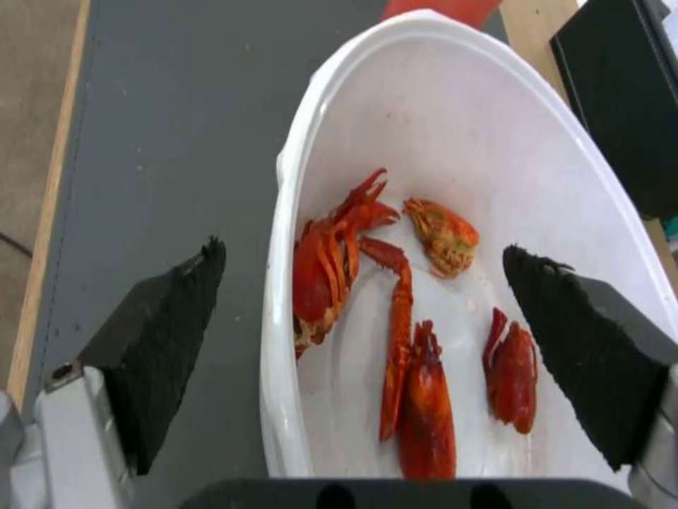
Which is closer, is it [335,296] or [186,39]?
[335,296]

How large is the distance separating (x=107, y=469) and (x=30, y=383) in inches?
4.03

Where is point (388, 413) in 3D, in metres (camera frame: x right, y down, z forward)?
(0.025, 0.062, 0.175)

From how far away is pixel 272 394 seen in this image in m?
0.07

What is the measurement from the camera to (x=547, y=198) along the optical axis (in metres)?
0.21

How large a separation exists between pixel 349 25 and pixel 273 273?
0.754 ft

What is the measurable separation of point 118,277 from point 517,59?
0.21 m

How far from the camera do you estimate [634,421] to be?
76mm

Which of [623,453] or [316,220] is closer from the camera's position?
[623,453]

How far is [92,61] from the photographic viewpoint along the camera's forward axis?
0.17 m

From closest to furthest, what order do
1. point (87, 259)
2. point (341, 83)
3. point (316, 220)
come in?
point (341, 83) → point (87, 259) → point (316, 220)

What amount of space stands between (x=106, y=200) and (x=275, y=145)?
0.296ft

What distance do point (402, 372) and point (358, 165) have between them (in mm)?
88

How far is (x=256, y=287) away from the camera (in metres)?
0.17

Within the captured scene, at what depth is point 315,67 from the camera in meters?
0.24

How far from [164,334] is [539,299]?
0.11 meters

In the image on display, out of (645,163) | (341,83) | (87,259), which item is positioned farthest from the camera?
(645,163)

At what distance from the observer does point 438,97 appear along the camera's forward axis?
18.3 cm

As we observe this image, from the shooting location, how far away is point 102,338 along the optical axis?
74 millimetres

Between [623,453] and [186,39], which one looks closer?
[623,453]

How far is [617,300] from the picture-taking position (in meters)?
0.09

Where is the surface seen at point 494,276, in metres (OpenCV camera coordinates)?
(0.109, 0.012, 0.242)

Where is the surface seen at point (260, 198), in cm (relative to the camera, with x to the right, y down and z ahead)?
(-4.4, -2.3, 19.1)
